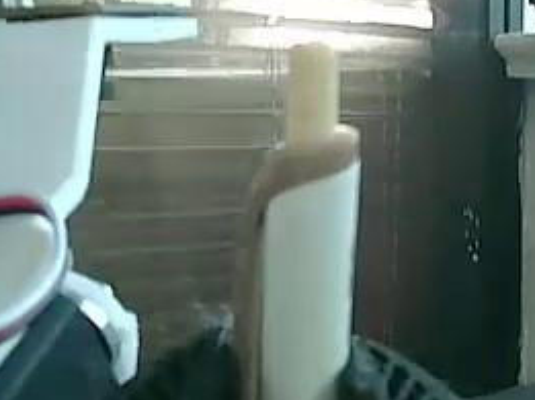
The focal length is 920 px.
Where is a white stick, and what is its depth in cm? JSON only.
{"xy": [310, 222], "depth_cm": 10.8}
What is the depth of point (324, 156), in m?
0.106
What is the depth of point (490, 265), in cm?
67.5
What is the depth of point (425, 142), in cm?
66.0
